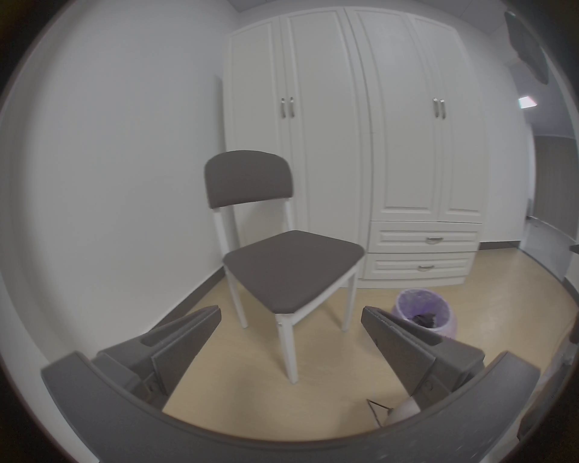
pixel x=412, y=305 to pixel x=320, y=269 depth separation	10.4 cm.
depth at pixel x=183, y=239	80.3 cm.
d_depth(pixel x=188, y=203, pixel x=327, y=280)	46.6 cm.
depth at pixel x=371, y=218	75.5 cm.
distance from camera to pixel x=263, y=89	65.5 cm.
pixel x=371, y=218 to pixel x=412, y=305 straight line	45.9 cm.
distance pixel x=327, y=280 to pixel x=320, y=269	4.5 cm.
